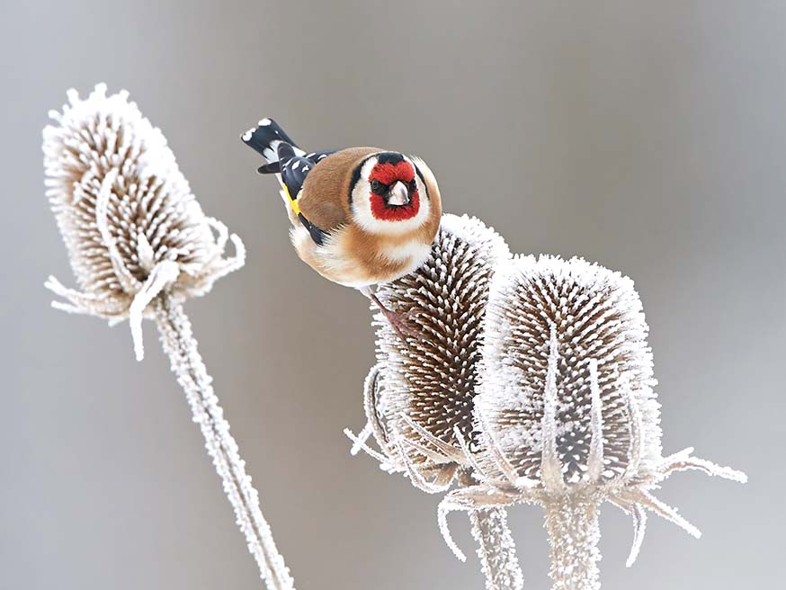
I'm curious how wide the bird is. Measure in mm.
42 millimetres.

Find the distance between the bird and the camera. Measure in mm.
413 millimetres.

